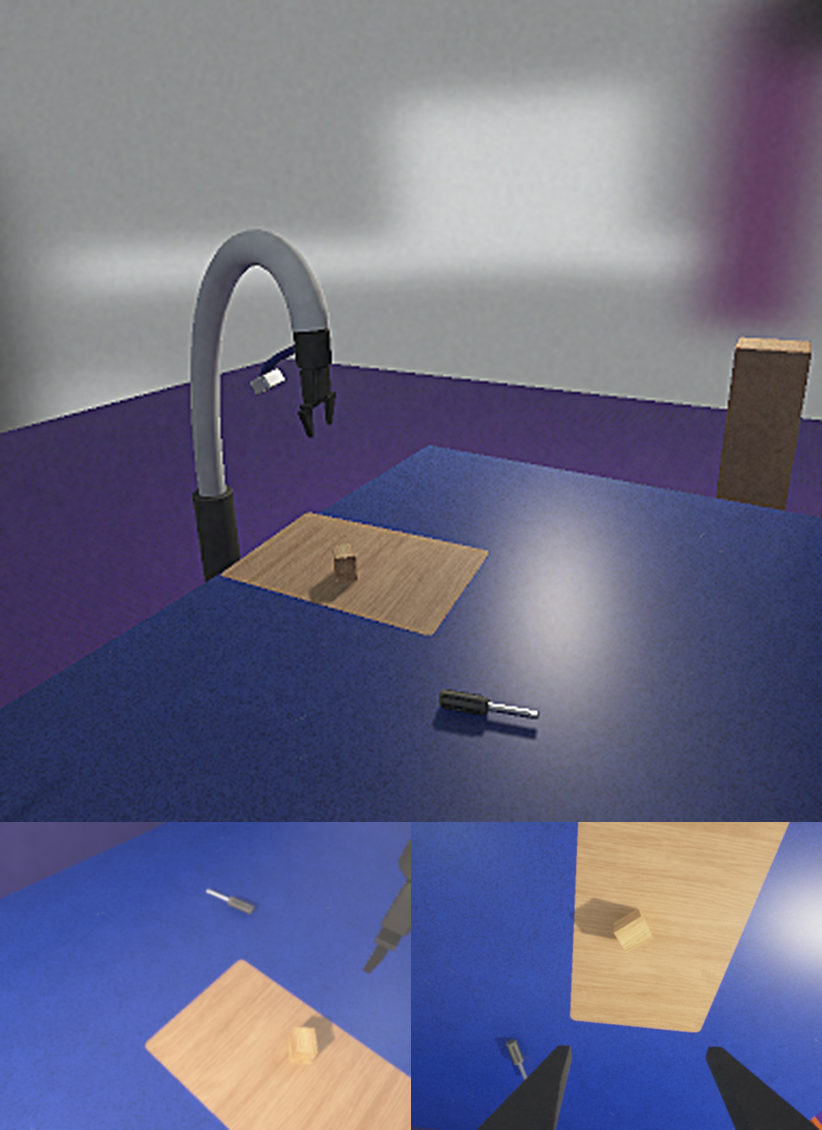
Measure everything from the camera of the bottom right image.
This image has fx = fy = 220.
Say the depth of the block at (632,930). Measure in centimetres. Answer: 30.7
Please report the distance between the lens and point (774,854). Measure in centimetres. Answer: 30.6
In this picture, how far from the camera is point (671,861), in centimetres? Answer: 31.0
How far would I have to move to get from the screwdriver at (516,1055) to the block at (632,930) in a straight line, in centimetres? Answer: 37.4
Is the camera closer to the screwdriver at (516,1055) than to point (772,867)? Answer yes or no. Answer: no
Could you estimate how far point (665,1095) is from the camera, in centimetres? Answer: 57.5
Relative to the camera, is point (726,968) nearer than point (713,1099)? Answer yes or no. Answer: yes
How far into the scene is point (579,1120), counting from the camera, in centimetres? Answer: 63.2
